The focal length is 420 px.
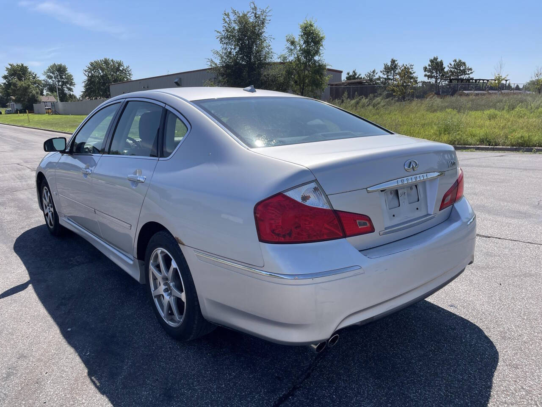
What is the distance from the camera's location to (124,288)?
3701 millimetres

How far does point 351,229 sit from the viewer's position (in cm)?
207

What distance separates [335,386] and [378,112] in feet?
73.6

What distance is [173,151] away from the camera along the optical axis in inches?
107

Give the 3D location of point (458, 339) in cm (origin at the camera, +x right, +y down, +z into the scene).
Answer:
(121, 88, 269)

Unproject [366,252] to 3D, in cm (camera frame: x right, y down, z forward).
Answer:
(48, 25, 209)

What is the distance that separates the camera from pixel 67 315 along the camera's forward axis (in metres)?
3.21

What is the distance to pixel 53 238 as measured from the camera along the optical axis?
5148mm

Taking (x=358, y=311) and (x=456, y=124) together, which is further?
(x=456, y=124)

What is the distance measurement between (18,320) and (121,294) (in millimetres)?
764

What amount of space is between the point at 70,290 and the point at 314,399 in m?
2.50

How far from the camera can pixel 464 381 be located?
2.28 meters

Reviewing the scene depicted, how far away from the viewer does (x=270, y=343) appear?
9.13 ft

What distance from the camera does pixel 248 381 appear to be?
2.35 meters

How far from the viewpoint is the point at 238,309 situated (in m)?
2.18

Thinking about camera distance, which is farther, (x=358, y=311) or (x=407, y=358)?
(x=407, y=358)

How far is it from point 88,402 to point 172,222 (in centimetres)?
106

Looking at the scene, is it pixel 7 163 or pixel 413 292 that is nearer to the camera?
pixel 413 292

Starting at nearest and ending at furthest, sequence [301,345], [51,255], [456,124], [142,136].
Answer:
[301,345] < [142,136] < [51,255] < [456,124]

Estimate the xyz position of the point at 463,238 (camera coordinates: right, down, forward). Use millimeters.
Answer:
(1181, 217, 2561)

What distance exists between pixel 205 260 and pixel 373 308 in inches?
36.1

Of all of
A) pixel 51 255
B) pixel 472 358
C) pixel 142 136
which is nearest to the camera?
pixel 472 358

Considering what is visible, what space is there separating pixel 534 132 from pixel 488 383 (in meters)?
15.1
